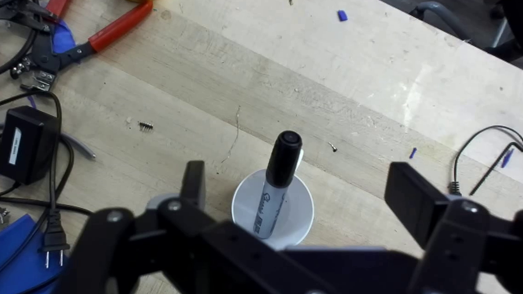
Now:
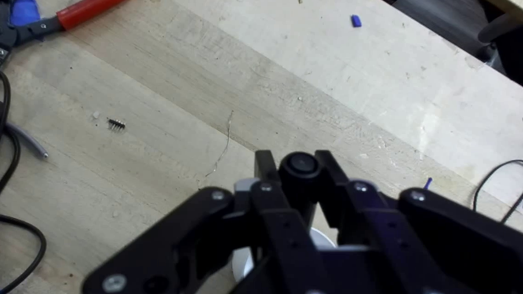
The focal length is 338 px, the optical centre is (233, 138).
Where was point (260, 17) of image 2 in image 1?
[257, 21]
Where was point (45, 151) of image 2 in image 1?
[93, 153]
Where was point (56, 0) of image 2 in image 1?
[86, 27]
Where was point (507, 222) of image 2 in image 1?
[485, 181]
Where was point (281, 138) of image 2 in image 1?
[283, 125]
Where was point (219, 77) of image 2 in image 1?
[226, 78]
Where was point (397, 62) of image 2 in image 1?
[381, 48]
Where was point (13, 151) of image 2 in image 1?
[68, 154]
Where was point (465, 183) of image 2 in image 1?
[447, 150]
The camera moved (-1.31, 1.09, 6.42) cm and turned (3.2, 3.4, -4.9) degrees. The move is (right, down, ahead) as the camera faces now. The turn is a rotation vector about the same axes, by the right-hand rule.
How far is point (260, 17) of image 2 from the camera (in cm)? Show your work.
In image 1: (257, 21)
Lens distortion: small
Without the rotation = (257, 21) rotated by (-3.2, -3.4, 4.9) degrees = (246, 44)
Disparity in y = 44 - 17 = 27 px
Pixels from centre = 44 - 138 = -94 px
Depth = (focal length * move down - pixels from centre * move ahead) / disparity = (338 * 1.09 - (-94) * 6.42) / 27 = (368.42 - (-603.48)) / 27 = 971.9 / 27 = 36.0 cm
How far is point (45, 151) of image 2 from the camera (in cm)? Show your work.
In image 1: (93, 153)
Lens distortion: small
Without the rotation = (93, 153) rotated by (-3.2, -3.4, 4.9) degrees = (67, 159)
Disparity in x = 67 - 45 = 22 px
Pixels from centre = 67 - 233 = -166 px
Depth = (focal length * move right - pixels from centre * move ahead) / disparity = (338 * (-1.31) - (-166) * 6.42) / 22 = (-442.78 - (-1065.72)) / 22 = 622.94 / 22 = 28.3 cm
